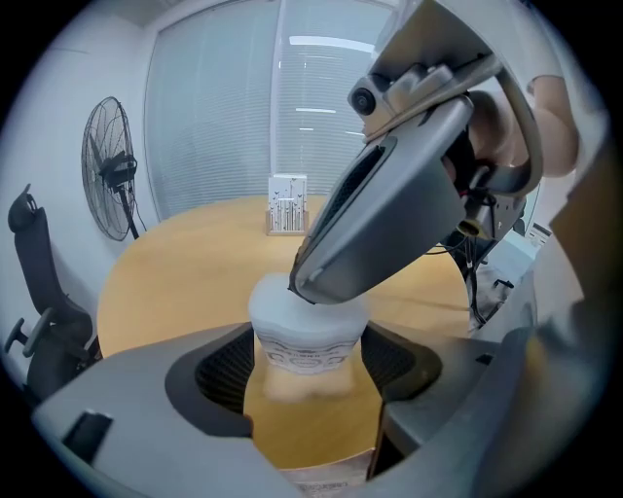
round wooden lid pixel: not in this picture
